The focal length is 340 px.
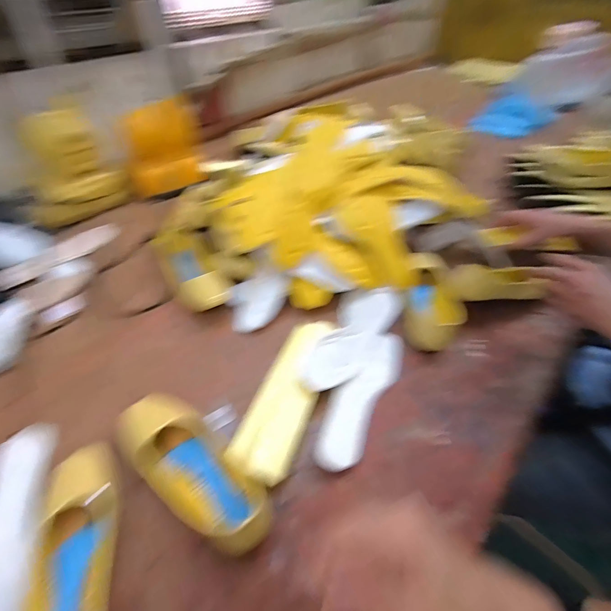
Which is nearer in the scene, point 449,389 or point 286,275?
point 449,389

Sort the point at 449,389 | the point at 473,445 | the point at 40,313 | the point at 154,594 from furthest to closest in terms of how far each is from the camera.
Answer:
the point at 40,313
the point at 449,389
the point at 473,445
the point at 154,594

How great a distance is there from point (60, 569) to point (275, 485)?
0.779 ft

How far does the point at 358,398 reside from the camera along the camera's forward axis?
1.724 feet

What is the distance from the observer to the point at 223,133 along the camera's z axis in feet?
4.041

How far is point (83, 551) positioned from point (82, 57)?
96.2cm

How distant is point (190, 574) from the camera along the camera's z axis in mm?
391

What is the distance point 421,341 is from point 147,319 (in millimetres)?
478

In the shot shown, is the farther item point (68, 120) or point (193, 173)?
point (193, 173)

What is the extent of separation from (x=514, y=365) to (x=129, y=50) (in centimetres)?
107.1

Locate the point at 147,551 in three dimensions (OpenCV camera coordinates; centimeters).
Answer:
(-18.1, 28.2, 39.7)

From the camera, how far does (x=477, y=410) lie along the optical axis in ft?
1.710

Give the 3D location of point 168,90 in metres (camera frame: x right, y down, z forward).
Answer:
(-0.409, -0.641, 0.986)

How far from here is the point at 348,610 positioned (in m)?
0.230

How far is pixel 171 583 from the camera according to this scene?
15.15 inches

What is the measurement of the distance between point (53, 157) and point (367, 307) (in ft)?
2.524

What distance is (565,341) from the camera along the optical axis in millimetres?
622

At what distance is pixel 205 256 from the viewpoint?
26.31 inches

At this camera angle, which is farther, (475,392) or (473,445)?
(475,392)

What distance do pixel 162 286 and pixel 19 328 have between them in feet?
0.774

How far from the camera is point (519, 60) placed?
1929 millimetres

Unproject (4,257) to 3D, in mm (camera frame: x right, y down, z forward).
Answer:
(-630, -101, 703)

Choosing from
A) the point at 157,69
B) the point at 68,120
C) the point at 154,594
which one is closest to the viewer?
the point at 154,594
